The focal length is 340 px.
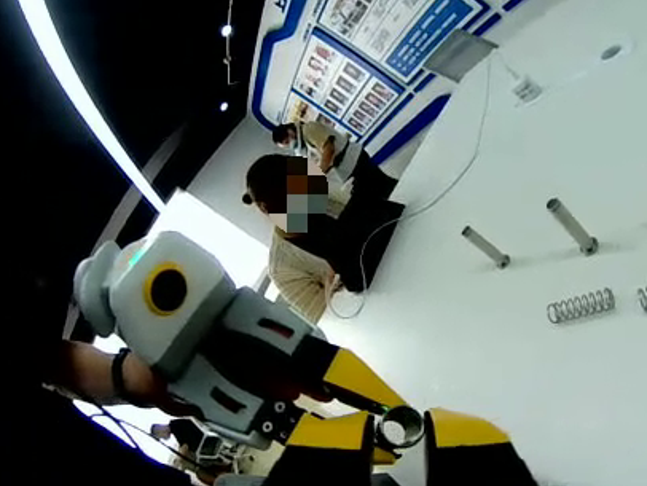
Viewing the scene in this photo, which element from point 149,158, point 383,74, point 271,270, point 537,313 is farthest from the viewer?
point 149,158

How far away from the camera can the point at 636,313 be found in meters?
0.136

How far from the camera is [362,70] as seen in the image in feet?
9.380

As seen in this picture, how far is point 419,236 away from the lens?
1.837 feet

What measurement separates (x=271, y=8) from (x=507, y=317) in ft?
11.263

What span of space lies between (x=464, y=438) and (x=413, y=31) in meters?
2.779

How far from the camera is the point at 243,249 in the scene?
4387 millimetres

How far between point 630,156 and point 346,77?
3.260m

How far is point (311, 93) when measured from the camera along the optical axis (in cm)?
356.9

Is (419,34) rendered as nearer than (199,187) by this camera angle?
Yes

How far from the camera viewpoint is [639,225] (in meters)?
0.163

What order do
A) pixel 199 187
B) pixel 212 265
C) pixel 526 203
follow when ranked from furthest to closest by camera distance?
pixel 199 187 > pixel 526 203 > pixel 212 265

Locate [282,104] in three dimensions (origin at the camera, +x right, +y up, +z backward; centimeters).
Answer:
(-58.4, 175.5, -404.0)

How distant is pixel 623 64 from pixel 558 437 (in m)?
0.443

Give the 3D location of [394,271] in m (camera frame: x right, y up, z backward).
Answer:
(0.123, -0.050, -0.573)

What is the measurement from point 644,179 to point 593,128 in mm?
129

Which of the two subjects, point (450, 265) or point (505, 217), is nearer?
point (505, 217)

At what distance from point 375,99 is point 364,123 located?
459 mm

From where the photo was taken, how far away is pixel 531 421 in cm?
16.9

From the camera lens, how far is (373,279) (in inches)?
25.46

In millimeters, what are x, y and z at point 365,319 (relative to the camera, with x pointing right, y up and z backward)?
(70, -131, -562)

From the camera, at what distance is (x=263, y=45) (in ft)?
10.569

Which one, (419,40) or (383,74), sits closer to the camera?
(419,40)
